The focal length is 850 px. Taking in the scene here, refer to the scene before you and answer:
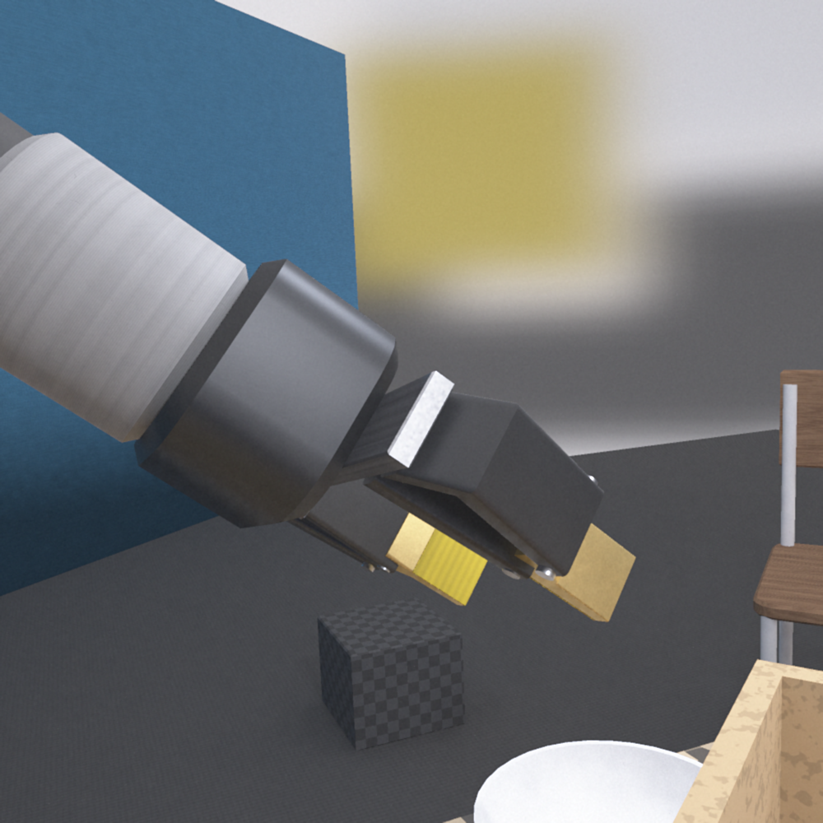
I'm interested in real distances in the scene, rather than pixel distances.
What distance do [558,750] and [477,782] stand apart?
153.6cm

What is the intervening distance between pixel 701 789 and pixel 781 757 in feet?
0.233

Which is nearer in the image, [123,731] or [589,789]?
[589,789]

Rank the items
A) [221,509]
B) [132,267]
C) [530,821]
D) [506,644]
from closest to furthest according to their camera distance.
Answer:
[132,267] → [221,509] → [530,821] → [506,644]

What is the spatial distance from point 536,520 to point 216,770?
1979mm

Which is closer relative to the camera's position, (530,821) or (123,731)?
(530,821)

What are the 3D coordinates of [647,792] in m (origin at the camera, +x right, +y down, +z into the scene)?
(0.120, 0.193, 0.433)

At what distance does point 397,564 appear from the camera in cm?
27.9

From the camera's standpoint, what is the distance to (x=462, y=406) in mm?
184

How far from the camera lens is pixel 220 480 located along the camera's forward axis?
0.197 meters

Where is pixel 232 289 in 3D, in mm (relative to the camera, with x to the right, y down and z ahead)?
(-43, -30, 206)

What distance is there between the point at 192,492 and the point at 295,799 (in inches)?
70.18

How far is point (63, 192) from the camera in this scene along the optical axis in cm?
19.1

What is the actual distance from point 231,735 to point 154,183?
2.596 m

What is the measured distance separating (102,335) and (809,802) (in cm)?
22.8

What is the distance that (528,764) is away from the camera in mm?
434

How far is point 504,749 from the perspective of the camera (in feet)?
6.464

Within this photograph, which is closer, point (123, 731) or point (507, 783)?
point (507, 783)

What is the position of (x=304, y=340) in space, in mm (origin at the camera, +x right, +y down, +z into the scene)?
(-25, -17, 198)

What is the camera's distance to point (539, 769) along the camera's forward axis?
1.433 feet

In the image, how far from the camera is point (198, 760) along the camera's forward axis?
1.978 metres

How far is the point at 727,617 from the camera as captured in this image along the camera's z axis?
2.684 meters

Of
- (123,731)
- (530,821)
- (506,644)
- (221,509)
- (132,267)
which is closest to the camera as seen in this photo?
(132,267)
